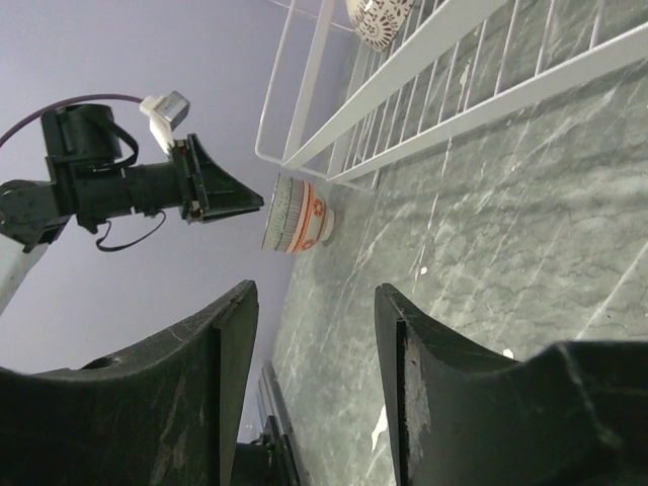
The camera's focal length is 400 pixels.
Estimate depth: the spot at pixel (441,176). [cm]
32.0 centimeters
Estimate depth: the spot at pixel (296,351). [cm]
62.4 centimeters
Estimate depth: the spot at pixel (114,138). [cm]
45.2 centimeters
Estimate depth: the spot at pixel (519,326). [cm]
20.5 centimeters
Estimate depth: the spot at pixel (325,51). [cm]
83.5 centimeters
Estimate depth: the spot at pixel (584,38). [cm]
21.0 centimeters
